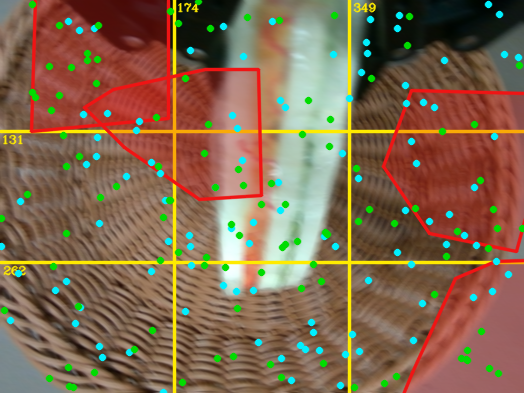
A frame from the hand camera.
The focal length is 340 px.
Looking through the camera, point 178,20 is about 99 millimeters away.
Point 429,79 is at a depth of 213 millimeters.
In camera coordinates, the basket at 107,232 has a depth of 206 millimeters.
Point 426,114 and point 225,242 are 158 millimeters apart.
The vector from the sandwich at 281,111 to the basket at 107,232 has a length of 141 millimeters.
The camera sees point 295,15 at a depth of 111 millimeters.
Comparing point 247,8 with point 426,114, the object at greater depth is point 426,114.
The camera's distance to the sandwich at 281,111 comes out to 123 millimeters.
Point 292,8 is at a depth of 111 millimeters.
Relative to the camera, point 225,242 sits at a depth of 160 millimeters.
